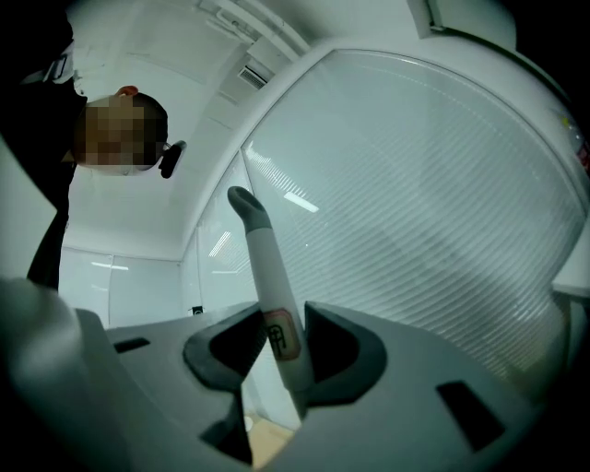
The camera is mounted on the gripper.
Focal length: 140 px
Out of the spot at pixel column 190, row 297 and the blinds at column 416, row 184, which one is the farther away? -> the spot at pixel column 190, row 297
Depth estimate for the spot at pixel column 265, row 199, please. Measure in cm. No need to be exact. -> 71 cm
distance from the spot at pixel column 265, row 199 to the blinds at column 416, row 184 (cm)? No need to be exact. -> 64 cm
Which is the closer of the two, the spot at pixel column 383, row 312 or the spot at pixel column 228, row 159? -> the spot at pixel column 383, row 312
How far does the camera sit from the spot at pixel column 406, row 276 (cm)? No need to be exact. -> 29 cm
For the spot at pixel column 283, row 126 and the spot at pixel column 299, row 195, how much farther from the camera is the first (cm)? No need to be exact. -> 15 cm
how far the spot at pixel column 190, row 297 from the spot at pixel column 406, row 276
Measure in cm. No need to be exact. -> 211 cm
